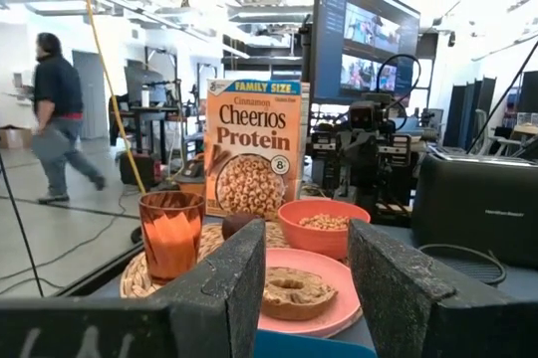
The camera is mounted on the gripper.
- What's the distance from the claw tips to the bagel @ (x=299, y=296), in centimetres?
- My estimate: 29.7 cm.
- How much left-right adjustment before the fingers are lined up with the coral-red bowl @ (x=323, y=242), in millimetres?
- Should be 52 mm to the right.
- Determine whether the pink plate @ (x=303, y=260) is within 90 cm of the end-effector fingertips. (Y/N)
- Y
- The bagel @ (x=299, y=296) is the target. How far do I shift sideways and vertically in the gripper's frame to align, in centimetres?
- The gripper should go 1.1 cm to the right and 20.4 cm down.
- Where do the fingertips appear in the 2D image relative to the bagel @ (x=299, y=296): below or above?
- The fingertips appear above the bagel @ (x=299, y=296) in the 2D image.
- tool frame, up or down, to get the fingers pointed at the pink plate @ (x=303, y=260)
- It's down in the gripper's frame.
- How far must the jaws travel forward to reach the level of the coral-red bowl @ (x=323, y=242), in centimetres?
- Estimated 32.1 cm.
